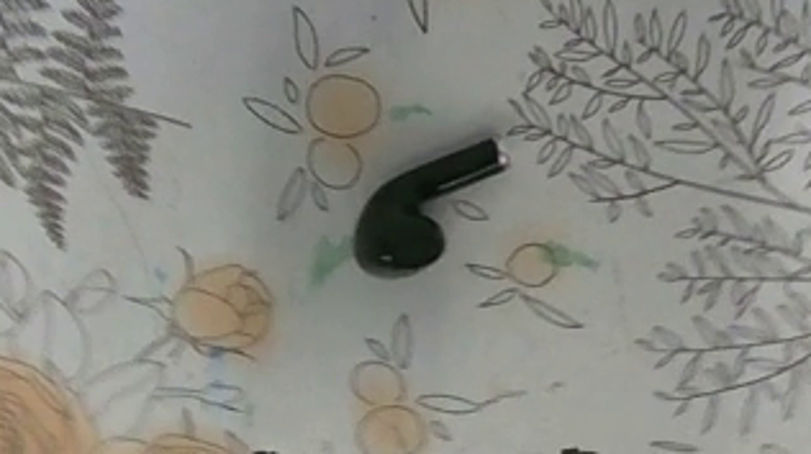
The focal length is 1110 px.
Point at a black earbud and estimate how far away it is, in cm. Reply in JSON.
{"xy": [399, 242], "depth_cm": 19.5}
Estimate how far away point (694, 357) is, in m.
0.199
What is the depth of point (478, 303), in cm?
20.1
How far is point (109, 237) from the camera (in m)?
0.206
